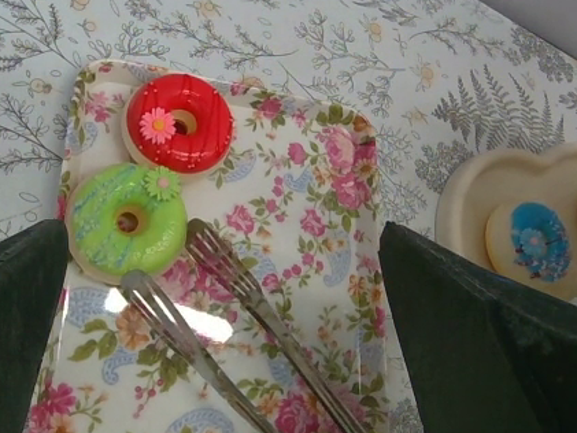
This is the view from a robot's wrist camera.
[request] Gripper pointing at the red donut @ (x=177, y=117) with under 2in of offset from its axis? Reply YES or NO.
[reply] NO
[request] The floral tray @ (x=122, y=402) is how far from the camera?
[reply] 12in
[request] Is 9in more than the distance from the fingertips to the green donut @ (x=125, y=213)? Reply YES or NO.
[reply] YES
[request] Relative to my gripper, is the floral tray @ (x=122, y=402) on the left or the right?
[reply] Left
